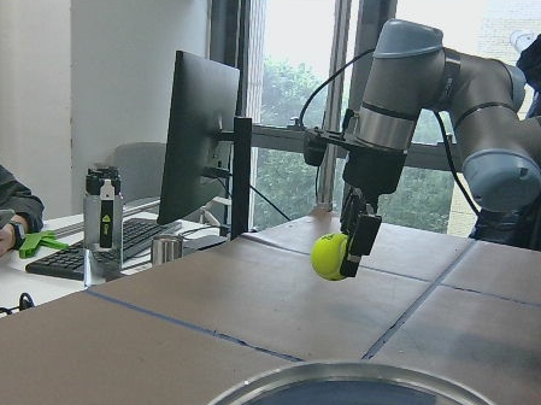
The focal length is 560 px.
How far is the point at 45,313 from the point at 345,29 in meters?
0.97

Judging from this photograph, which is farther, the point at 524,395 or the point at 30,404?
the point at 524,395

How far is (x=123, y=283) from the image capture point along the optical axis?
0.82m

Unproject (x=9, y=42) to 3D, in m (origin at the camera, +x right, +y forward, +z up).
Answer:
(-1.070, 2.379, 0.652)

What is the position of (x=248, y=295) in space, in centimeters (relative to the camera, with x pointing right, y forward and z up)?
(-3.1, 80.6, -13.5)

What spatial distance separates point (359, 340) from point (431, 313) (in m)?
0.16

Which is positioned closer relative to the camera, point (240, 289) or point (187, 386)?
point (187, 386)

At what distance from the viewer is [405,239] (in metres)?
1.24

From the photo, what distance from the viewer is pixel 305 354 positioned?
62.8 cm

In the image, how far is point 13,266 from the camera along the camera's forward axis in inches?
45.81

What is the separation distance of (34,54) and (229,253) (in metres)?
1.73

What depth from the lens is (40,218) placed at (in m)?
1.40

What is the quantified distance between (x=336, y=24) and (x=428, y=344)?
894 millimetres

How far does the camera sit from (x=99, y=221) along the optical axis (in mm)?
1021

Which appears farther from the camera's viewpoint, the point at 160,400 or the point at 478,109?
the point at 478,109

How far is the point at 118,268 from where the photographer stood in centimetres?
106.1

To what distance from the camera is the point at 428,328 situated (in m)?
0.73

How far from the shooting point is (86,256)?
1.04 metres

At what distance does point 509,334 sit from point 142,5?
2286 mm

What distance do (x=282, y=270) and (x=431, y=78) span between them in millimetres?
426

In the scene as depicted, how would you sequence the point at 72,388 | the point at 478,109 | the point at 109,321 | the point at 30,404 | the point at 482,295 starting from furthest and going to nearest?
the point at 482,295 → the point at 109,321 → the point at 478,109 → the point at 72,388 → the point at 30,404

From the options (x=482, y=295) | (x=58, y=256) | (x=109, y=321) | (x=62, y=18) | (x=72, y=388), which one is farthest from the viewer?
(x=62, y=18)

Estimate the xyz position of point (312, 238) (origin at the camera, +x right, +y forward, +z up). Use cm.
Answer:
(8.9, 117.8, -7.5)
